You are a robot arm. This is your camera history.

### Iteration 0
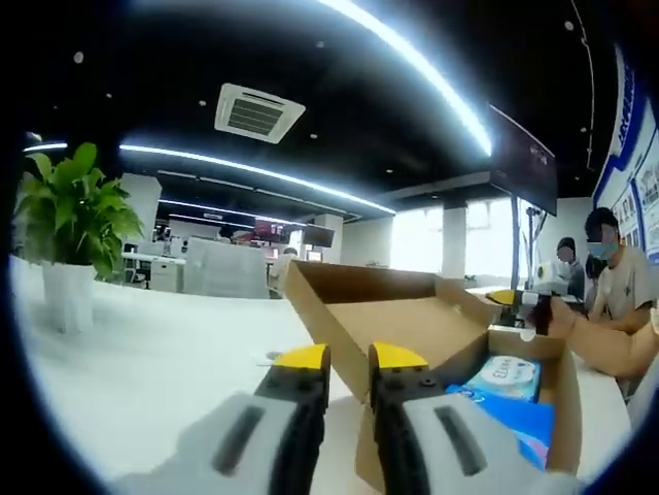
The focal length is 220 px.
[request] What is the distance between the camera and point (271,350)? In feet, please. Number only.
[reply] 1.2
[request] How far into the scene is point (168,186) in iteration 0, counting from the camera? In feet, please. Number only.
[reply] 12.3

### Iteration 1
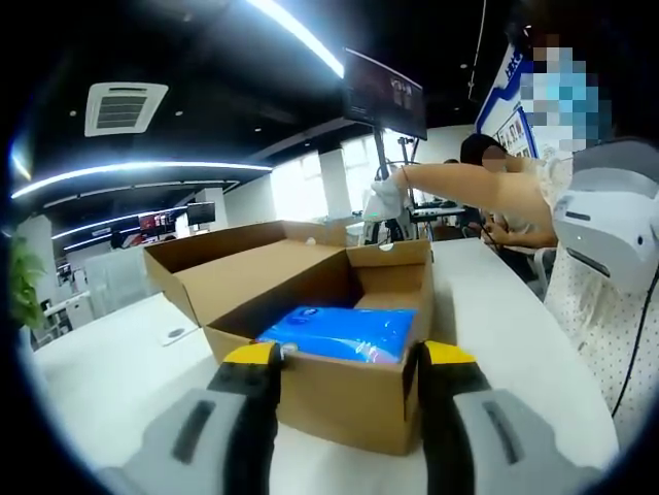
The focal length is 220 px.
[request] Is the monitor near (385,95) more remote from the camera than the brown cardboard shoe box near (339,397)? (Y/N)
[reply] Y
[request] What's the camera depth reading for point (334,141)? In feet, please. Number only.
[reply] 15.0
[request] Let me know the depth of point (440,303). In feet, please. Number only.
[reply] 1.0
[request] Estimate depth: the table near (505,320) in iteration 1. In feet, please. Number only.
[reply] 0.7
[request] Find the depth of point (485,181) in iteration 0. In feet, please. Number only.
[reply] 10.5

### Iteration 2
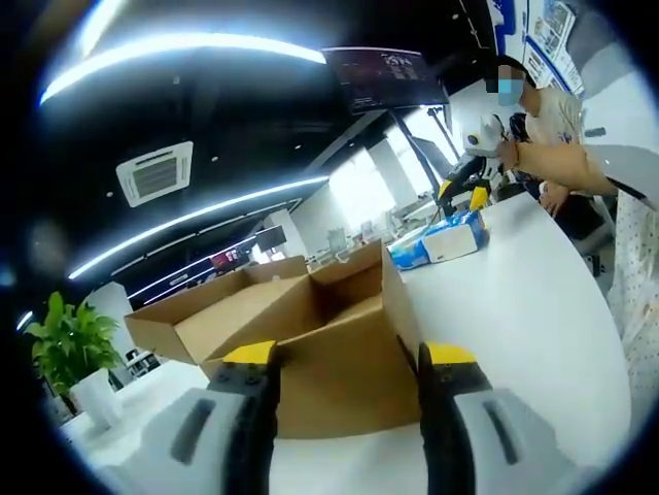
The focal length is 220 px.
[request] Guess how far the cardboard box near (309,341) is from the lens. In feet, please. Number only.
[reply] 0.3
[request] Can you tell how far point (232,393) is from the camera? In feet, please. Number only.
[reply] 0.2
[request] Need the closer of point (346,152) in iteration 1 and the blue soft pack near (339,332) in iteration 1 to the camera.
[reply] blue soft pack near (339,332) in iteration 1

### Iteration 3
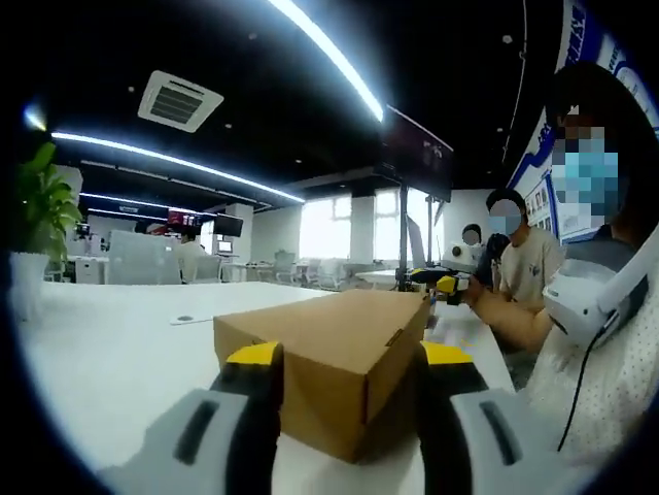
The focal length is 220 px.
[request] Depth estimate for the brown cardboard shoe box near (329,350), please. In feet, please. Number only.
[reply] 0.4

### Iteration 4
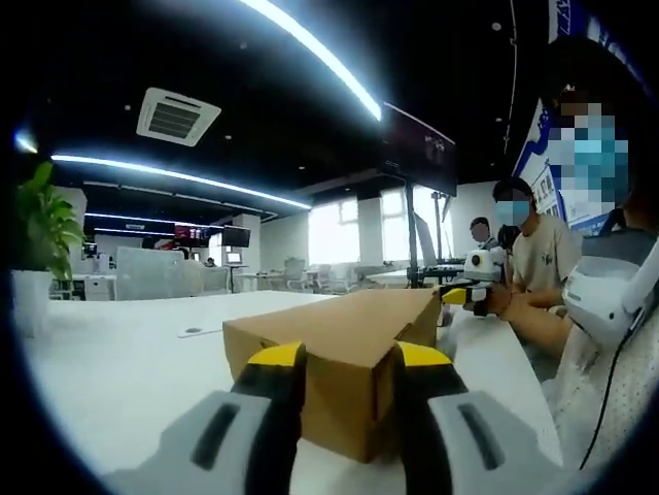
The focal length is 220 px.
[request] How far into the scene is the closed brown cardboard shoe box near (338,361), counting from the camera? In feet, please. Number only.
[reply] 0.3
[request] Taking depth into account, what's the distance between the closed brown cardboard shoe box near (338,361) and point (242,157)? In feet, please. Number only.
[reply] 12.2
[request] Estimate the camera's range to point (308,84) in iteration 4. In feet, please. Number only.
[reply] 5.9
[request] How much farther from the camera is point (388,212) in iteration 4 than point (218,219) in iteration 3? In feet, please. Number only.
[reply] 5.9
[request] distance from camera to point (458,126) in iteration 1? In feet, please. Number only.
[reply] 12.1
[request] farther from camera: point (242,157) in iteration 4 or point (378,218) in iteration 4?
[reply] point (378,218) in iteration 4
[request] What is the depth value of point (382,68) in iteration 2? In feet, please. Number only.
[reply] 2.3
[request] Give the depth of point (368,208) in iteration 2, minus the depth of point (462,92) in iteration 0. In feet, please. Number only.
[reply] 11.6
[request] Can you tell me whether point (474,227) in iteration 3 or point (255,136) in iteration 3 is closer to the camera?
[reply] point (474,227) in iteration 3
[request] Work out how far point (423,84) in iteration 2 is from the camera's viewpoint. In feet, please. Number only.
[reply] 2.5
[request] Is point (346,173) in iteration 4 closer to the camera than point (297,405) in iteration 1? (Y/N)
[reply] N
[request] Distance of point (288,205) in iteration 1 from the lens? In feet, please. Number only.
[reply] 16.9
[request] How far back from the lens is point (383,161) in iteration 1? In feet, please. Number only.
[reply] 3.1
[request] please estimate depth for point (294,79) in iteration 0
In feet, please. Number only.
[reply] 5.4
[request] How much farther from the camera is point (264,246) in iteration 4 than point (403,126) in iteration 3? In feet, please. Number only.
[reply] 17.4
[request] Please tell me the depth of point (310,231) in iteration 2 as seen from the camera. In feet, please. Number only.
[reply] 19.7
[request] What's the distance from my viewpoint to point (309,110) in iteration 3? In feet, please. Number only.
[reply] 7.7
